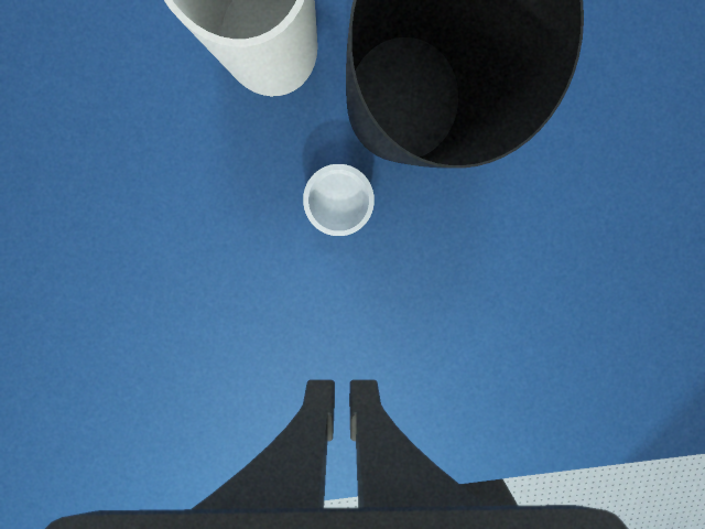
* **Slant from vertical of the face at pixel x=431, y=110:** 90°
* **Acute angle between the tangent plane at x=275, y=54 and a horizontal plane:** 90°
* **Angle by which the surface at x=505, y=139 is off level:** 88°
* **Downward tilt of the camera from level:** 73°
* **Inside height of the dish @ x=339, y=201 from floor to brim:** 0.015 m
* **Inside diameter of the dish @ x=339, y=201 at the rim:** 0.045 m
